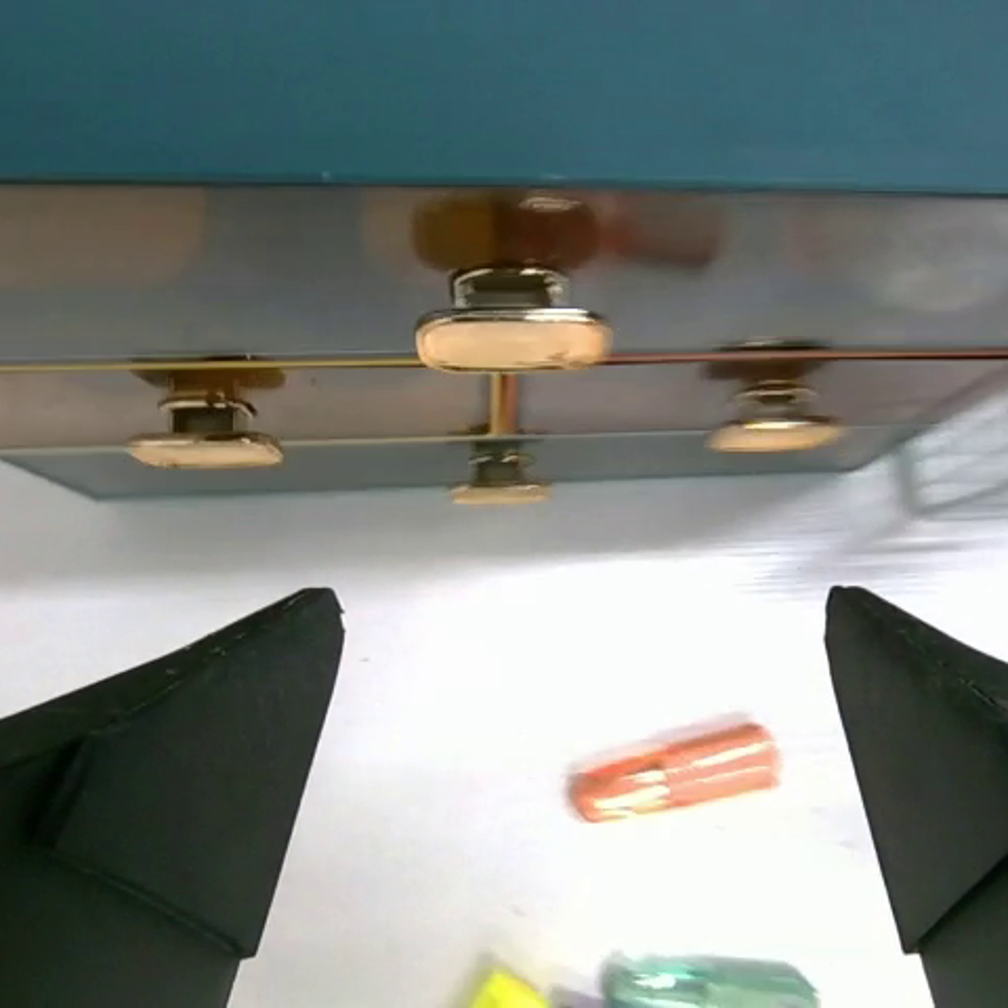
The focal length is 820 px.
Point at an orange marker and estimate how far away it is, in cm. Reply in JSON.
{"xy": [731, 761], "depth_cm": 34.0}
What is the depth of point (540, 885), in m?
0.333
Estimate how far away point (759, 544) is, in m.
0.374
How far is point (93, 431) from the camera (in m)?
0.245
